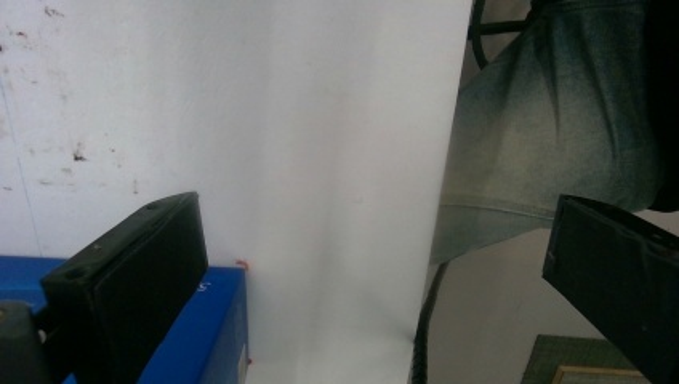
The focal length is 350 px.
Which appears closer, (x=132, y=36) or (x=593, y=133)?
(x=132, y=36)

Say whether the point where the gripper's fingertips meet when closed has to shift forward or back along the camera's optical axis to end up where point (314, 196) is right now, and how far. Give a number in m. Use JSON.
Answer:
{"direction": "forward", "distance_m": 0.138}

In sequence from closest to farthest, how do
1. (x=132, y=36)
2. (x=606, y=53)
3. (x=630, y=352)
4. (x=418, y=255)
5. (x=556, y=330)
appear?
(x=630, y=352) < (x=132, y=36) < (x=418, y=255) < (x=606, y=53) < (x=556, y=330)

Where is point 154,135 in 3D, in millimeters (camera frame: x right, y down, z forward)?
(-124, -38, 233)

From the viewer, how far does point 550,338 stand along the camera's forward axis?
3.591ft

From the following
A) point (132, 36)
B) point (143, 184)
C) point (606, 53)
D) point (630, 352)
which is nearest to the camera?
point (630, 352)

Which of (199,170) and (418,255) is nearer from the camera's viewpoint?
(199,170)

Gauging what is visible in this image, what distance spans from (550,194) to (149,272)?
0.378m

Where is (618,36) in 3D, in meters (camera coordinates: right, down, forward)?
(0.264, -0.146, 0.323)

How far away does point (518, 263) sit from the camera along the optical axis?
0.995 meters

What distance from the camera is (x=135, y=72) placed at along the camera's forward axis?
0.220 metres

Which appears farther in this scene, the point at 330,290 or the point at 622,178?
the point at 622,178

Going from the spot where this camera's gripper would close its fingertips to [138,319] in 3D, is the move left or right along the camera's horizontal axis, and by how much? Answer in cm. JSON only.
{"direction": "left", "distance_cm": 5.0}

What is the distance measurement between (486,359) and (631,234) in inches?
49.05

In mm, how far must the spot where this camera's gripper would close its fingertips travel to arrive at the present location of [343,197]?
140

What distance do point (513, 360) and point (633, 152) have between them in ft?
3.338

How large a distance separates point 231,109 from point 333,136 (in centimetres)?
7.0

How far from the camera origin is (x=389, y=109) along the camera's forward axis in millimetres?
233

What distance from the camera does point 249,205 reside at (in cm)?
25.1

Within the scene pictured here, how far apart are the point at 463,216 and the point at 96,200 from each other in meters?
0.324

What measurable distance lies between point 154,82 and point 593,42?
1.295ft

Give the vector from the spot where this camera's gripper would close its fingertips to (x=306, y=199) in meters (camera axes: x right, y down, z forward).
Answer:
(-0.033, -0.001, 0.139)

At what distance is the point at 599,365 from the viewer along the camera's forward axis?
1129 millimetres

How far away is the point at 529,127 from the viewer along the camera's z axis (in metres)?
0.354

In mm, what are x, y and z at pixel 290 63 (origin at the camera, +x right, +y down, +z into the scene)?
(-30, -82, 222)

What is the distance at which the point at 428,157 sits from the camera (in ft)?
0.803

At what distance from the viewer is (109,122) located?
0.752 feet
